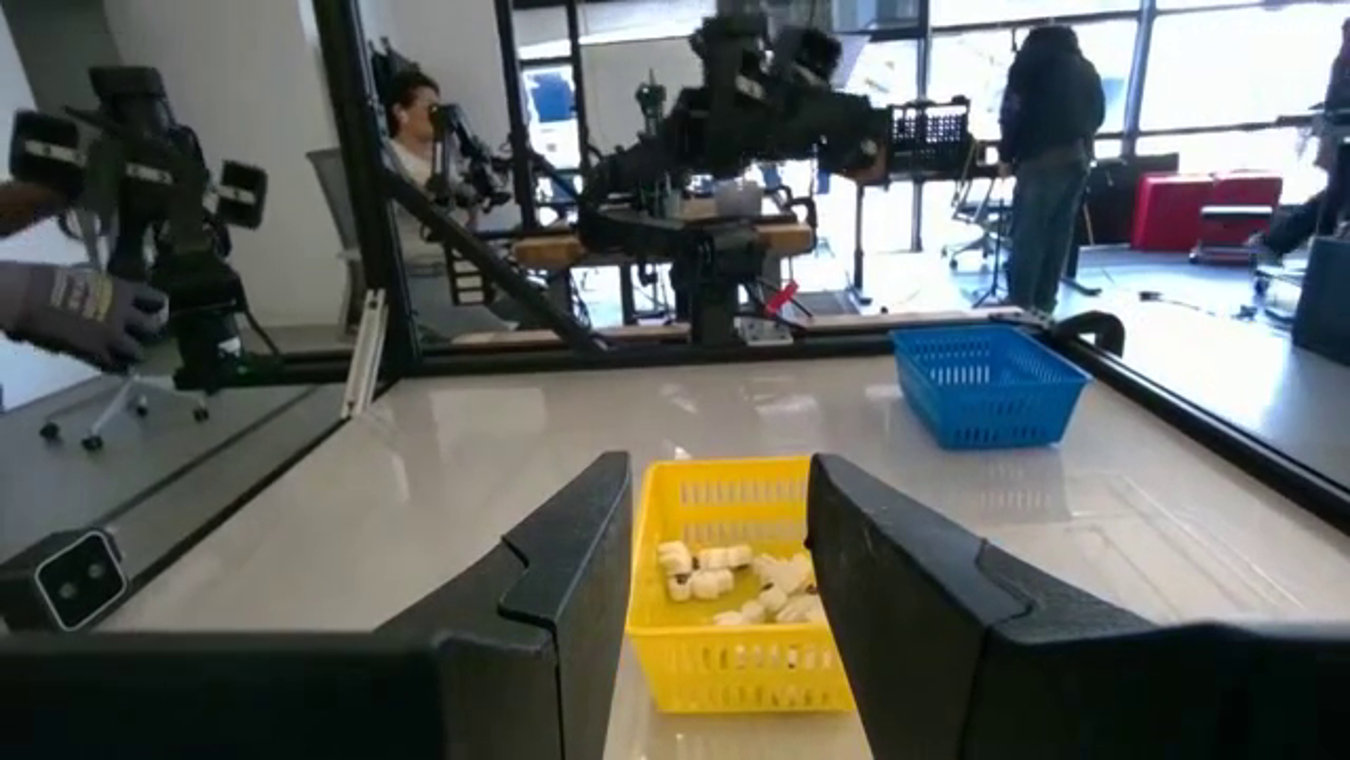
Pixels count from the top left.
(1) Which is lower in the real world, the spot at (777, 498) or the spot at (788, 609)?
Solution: spot at (788, 609)
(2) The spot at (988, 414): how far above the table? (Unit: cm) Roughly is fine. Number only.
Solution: 4
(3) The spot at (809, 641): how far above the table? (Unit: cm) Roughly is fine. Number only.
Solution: 6
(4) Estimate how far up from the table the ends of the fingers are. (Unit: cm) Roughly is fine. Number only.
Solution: 21
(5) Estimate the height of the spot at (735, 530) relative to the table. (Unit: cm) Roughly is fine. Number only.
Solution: 4
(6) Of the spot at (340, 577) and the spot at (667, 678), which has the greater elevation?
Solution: spot at (667, 678)
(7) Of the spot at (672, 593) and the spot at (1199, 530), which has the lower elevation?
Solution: spot at (1199, 530)
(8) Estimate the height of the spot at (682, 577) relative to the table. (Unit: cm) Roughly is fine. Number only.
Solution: 3
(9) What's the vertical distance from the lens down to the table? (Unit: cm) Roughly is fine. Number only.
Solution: 26
